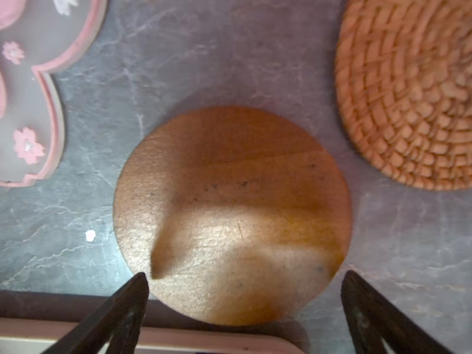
Operator: Tell me where the pink flower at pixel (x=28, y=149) is, measured from the fingertips: x, y, z in inches, camera axes x right, y down, z forward.
Robot: (-3.9, -2.4, -0.2)
